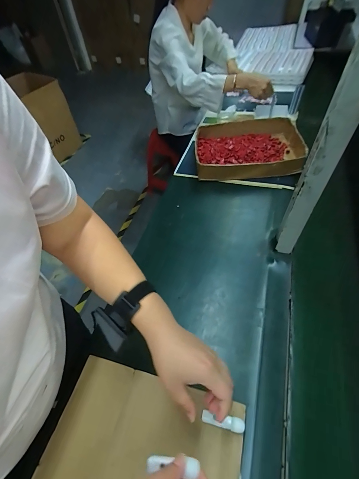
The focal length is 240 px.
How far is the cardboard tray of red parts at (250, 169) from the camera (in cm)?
86.5
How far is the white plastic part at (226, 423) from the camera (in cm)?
37.9
